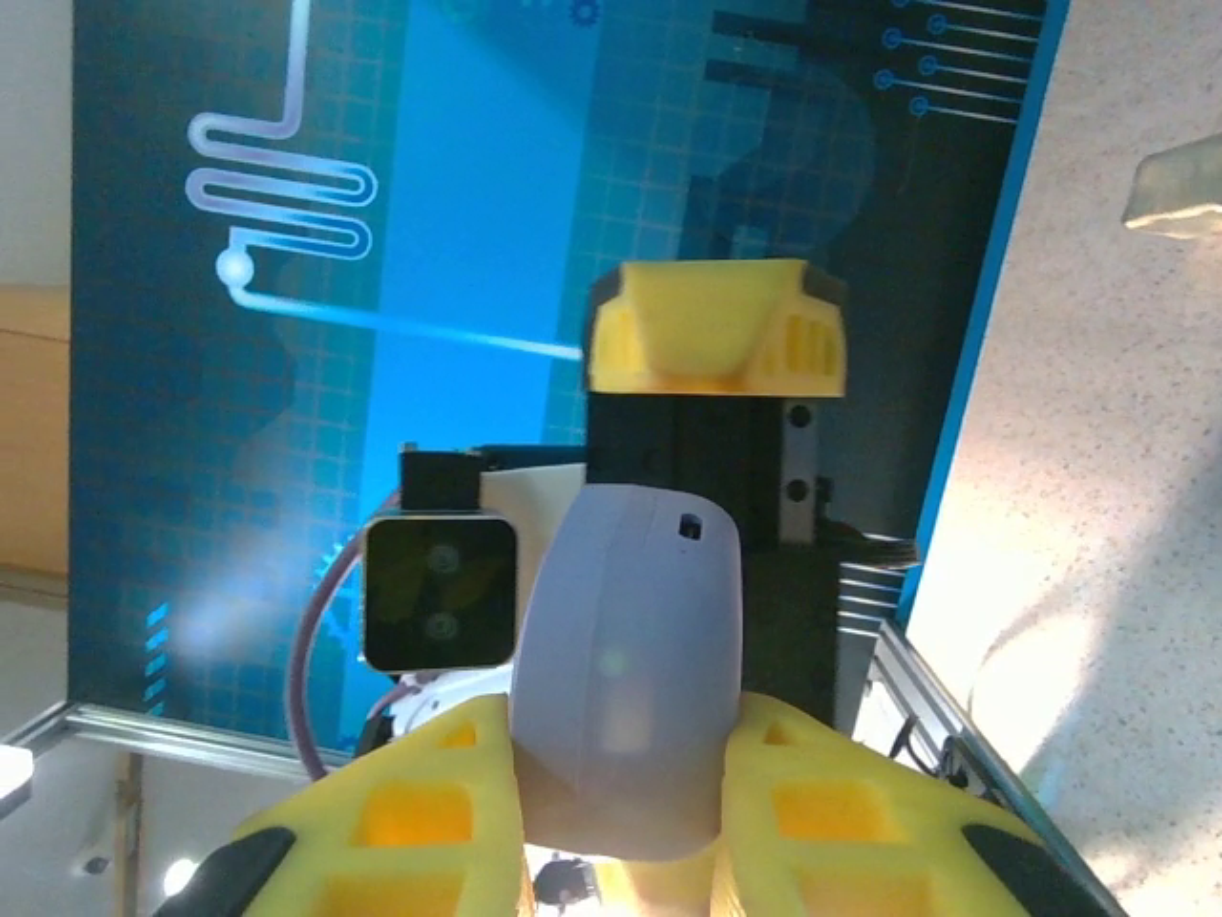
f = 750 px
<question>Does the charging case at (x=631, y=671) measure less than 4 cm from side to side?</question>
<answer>Yep.</answer>
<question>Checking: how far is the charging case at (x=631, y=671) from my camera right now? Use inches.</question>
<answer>3.1 in.</answer>
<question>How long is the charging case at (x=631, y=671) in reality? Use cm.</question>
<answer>4.5 cm.</answer>
